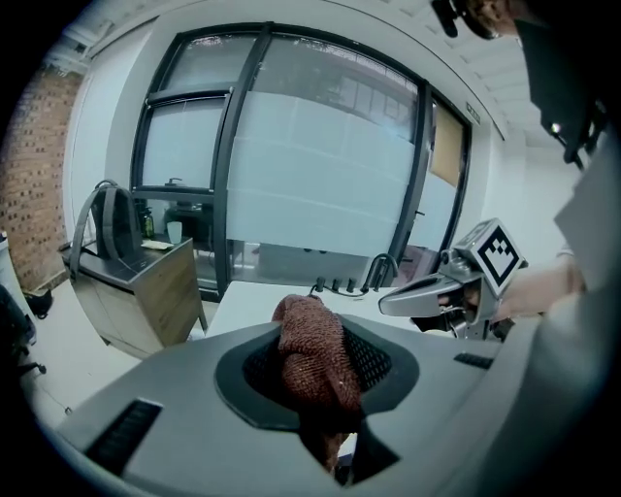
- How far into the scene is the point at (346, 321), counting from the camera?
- 9.6 cm
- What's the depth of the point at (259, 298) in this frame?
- 65.7 cm
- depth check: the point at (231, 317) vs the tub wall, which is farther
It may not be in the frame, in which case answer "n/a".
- n/a
